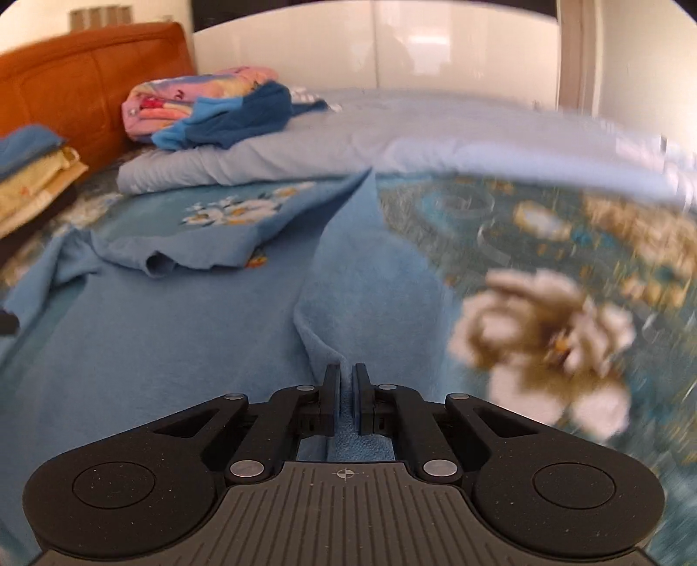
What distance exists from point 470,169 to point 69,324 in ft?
1.823

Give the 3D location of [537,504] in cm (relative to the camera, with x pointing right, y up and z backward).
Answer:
(3.5, -3.8, -4.3)

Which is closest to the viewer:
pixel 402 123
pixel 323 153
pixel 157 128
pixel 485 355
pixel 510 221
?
pixel 485 355

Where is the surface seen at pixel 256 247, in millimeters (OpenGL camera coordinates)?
(-88, 52, -315)

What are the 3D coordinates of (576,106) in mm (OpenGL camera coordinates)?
(2401, 2003, -2288)

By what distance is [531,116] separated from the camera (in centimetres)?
63.4

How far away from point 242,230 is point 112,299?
6.55 inches

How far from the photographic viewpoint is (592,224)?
0.318m

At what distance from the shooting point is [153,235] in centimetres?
40.4

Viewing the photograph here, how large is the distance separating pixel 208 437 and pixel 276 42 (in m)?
1.961

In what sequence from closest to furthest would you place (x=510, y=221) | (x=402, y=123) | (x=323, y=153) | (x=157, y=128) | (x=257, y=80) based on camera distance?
(x=510, y=221) < (x=323, y=153) < (x=402, y=123) < (x=157, y=128) < (x=257, y=80)

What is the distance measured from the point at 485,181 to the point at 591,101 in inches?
131.39

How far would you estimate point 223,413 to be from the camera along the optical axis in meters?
0.077

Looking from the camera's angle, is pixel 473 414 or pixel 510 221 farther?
pixel 510 221

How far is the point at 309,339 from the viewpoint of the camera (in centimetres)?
16.9

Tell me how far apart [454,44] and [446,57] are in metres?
0.098

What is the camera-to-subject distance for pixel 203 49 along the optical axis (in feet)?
4.481

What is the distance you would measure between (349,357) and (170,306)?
0.629 ft

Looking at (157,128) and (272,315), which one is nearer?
(272,315)

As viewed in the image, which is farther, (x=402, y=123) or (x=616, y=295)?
(x=402, y=123)

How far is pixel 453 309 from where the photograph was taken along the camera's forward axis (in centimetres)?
23.2

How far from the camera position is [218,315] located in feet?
0.830

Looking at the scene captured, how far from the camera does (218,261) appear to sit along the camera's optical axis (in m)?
0.293
